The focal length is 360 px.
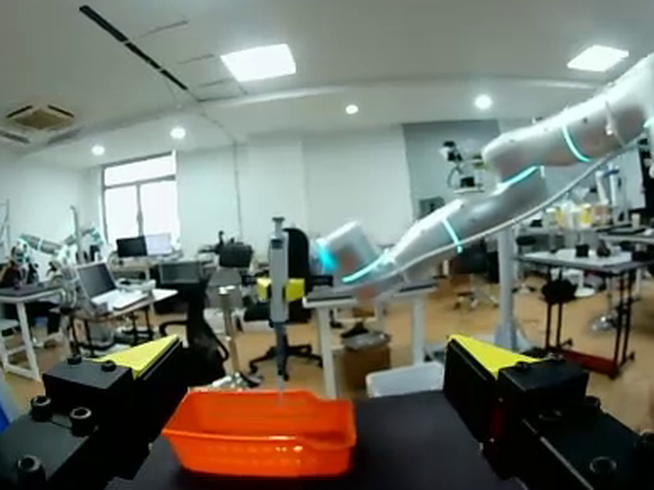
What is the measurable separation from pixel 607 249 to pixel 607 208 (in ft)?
8.432

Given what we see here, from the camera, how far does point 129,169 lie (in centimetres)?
505.0

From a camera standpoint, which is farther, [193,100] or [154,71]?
[193,100]

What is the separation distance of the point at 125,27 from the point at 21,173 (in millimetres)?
3485

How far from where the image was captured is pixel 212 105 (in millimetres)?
3688

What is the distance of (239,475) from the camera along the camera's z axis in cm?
46.0

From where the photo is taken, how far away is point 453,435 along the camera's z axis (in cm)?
52.6

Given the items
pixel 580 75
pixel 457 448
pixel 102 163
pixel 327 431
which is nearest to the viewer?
pixel 457 448

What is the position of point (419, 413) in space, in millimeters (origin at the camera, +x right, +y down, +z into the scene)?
(178, 325, 620)

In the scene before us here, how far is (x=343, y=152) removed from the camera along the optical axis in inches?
204.52

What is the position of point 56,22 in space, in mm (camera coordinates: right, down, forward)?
(-1827, -1449, 1542)

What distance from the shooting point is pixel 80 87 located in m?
2.562

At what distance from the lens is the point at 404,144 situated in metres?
5.230

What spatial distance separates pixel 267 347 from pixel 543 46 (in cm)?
405.7

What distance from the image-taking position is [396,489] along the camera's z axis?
1.354ft

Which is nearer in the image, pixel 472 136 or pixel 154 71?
pixel 154 71

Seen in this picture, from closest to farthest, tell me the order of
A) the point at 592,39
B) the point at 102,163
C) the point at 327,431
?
the point at 327,431
the point at 592,39
the point at 102,163

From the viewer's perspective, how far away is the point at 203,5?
1.911 metres

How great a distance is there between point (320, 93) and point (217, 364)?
10.092 ft

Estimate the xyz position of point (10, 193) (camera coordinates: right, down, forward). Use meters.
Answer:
(-4.338, -0.579, 3.473)

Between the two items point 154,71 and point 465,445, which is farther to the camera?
point 154,71

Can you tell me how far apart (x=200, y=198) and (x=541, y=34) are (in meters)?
4.921

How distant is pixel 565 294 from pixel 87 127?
6.092 metres
